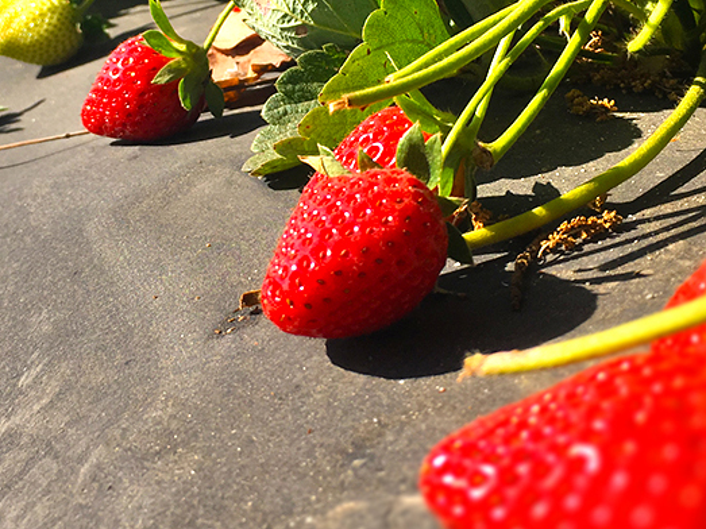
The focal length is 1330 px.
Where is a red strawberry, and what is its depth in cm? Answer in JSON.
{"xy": [355, 254], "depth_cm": 24.3}
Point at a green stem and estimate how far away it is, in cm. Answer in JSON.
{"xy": [481, 41], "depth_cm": 26.1}
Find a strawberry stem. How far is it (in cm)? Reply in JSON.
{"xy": [612, 172], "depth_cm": 26.5}
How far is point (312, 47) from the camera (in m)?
0.327
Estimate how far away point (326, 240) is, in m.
0.246
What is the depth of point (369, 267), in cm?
24.2
